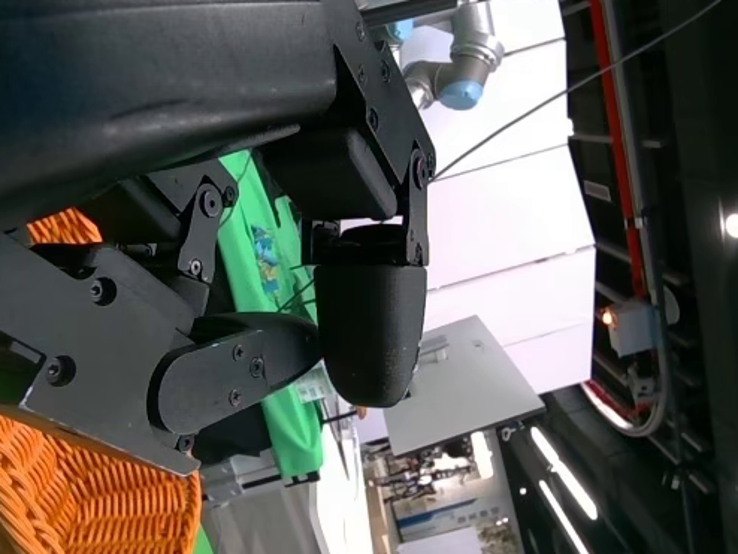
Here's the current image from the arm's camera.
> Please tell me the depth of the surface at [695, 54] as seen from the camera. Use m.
2.88 meters.
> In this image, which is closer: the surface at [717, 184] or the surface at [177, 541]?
The surface at [177, 541].
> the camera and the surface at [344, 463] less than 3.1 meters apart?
Yes.
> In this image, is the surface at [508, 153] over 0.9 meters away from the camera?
Yes.
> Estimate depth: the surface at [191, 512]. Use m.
0.40 meters.
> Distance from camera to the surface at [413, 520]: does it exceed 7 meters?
No.
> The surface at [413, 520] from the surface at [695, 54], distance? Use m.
3.51 meters.
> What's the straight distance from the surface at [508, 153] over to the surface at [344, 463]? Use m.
1.17 meters.
